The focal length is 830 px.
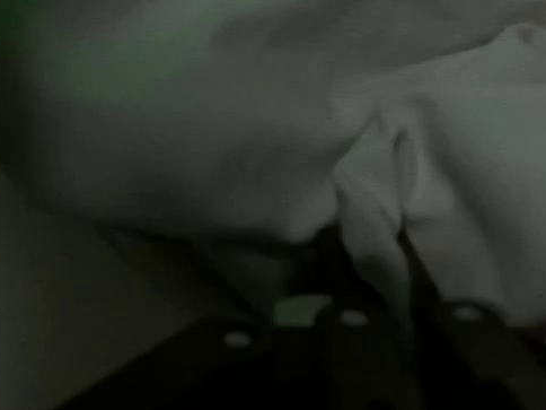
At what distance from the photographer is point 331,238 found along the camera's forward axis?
16.0cm

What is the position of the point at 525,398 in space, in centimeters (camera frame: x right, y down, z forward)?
(3.0, 2.3, 10.2)

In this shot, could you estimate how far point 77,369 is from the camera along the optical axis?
40.3 cm

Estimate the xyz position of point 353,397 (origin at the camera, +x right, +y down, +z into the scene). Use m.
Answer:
(0.010, 0.023, 0.101)

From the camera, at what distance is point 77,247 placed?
1.208 feet

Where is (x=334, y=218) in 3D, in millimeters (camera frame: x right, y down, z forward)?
(12, 3, 163)

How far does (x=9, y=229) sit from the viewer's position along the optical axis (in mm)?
380

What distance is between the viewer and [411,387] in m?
0.105

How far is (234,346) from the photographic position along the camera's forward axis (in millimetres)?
118

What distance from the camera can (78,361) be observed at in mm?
401

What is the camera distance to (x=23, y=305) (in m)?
0.397

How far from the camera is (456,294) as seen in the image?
0.497 feet
